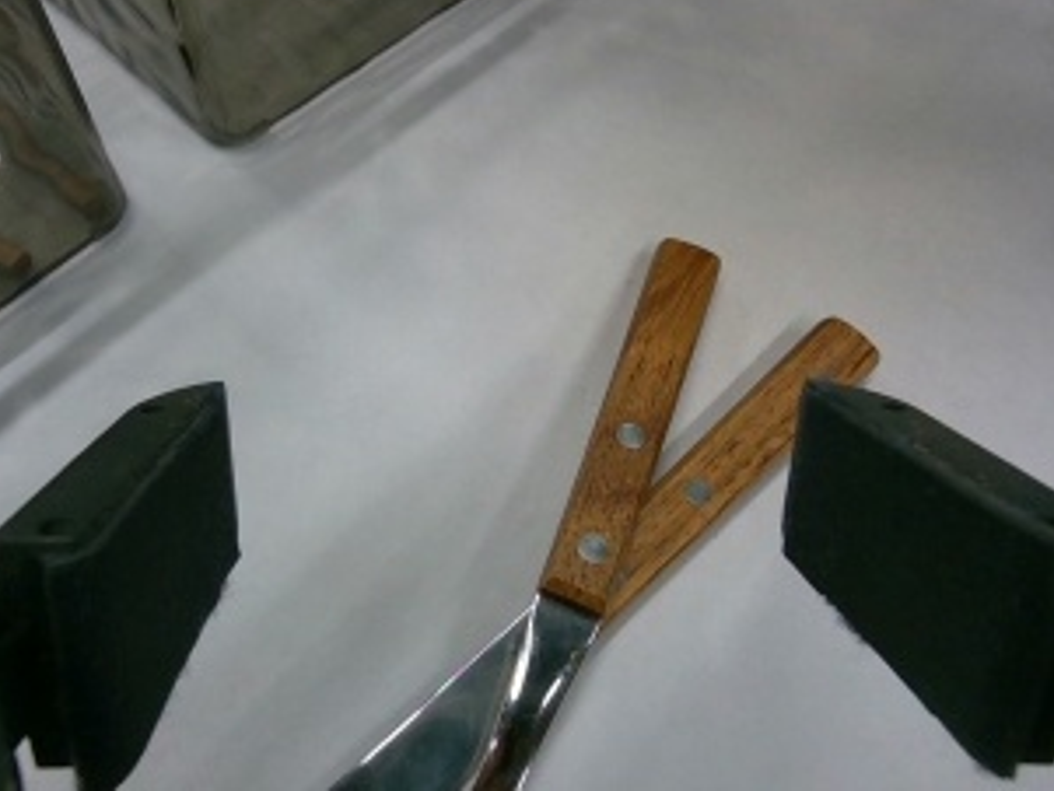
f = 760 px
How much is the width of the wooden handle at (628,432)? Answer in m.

0.014 m

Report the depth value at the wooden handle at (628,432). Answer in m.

0.159 m

